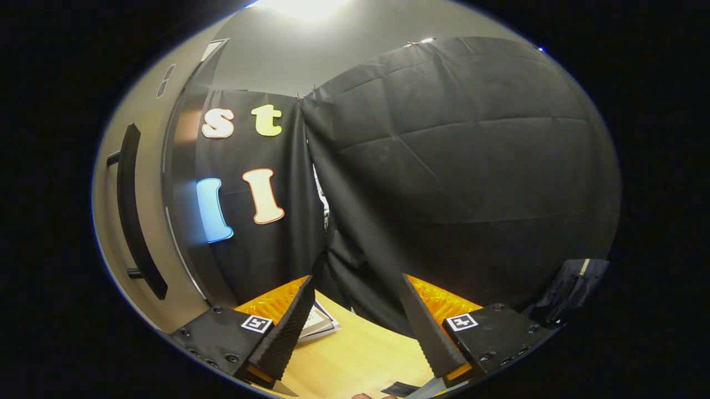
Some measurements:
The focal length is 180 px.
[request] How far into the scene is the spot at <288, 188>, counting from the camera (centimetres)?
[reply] 91.6
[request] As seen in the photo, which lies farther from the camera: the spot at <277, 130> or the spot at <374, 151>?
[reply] spot at <277, 130>
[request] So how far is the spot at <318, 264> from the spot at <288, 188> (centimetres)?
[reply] 51.5
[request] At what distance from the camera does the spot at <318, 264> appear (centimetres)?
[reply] 93.1
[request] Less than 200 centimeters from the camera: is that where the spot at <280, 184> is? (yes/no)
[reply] Yes
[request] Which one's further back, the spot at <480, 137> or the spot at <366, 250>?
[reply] spot at <366, 250>
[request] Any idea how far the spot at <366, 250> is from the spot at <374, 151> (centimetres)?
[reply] 51.2
